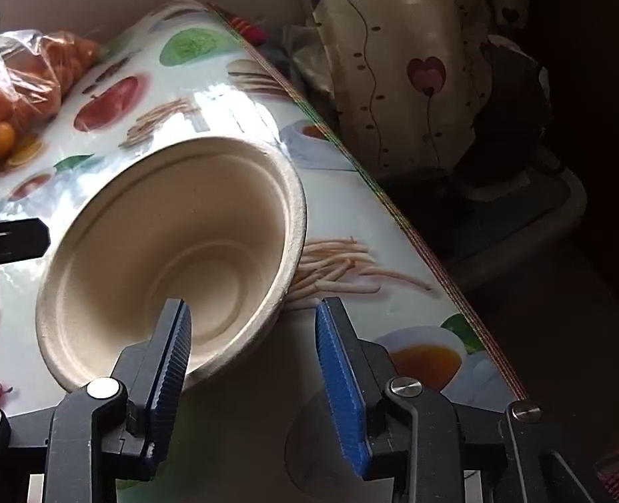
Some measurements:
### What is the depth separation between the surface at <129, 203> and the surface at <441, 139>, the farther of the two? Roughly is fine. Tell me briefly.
By about 223 millimetres.

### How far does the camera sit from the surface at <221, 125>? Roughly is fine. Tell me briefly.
Estimated at 271 millimetres.

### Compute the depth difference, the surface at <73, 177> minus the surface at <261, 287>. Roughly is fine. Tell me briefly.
That's about 111 millimetres.

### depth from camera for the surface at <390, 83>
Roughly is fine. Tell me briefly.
I'd say 401 millimetres.

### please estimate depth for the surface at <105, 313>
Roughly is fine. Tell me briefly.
Around 180 millimetres.

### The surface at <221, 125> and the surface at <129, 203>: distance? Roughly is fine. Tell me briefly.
Around 104 millimetres, point to point.

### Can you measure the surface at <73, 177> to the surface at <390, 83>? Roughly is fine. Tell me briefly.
Around 323 millimetres.

